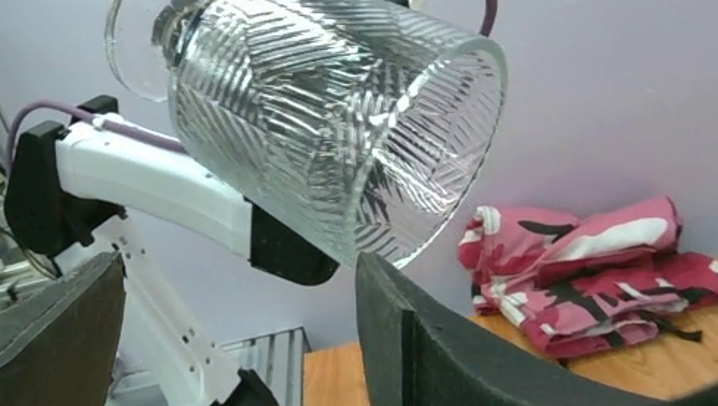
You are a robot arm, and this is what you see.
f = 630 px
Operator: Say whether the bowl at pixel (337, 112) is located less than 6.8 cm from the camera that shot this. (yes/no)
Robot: No
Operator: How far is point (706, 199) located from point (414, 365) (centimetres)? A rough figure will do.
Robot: Approximately 91 cm
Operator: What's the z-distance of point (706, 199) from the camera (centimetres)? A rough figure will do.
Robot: Approximately 89 cm
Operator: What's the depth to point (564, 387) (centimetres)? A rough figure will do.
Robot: Approximately 8 cm
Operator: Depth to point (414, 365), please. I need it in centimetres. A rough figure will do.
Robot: Approximately 10 cm
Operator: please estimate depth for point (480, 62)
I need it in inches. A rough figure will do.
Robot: Approximately 6 in
